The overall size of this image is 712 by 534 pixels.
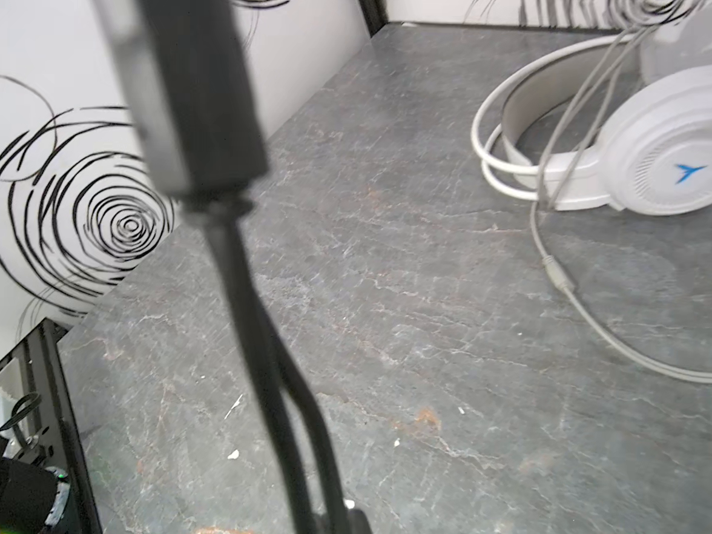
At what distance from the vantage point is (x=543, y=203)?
351 mm

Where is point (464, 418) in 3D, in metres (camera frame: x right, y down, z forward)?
(0.078, 0.103, 0.292)

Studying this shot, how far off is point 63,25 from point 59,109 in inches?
3.71

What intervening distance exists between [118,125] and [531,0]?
1.916ft

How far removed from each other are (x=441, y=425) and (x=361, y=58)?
1.909 ft

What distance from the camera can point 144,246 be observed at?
65.6 cm

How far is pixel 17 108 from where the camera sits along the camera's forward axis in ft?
1.640

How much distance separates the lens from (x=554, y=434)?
0.266 meters

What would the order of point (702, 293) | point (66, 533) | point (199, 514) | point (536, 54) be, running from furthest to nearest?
point (536, 54) → point (66, 533) → point (199, 514) → point (702, 293)

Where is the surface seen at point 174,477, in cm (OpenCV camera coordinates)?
(-16.6, 18.1, 35.0)

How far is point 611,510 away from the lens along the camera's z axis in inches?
9.17

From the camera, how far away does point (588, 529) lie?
0.759ft

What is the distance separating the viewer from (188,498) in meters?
0.332

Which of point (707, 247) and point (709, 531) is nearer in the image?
point (709, 531)

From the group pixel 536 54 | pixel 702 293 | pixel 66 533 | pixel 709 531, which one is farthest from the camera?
pixel 536 54

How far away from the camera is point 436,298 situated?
0.362 m

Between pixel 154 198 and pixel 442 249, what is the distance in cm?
48.3

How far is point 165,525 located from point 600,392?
35.4 centimetres

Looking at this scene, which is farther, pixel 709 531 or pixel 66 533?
pixel 66 533

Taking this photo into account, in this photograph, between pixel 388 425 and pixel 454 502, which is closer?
pixel 454 502

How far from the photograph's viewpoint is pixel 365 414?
32.1cm

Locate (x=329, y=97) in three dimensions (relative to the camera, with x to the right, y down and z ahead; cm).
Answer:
(-4.3, -24.6, 65.5)

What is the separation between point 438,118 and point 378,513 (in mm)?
415
